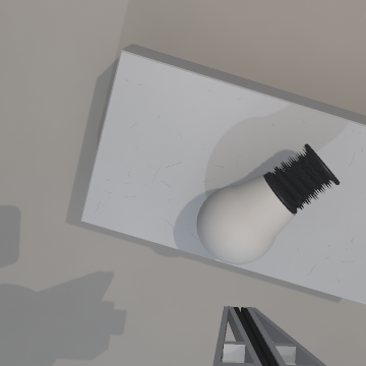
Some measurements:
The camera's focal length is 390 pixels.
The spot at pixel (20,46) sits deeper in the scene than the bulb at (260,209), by 0.046m.
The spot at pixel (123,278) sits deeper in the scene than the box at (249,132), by 0.095m.
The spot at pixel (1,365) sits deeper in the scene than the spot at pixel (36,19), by 0.119m.
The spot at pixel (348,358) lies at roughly 0.332m from the camera.
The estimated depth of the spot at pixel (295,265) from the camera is 0.244m.
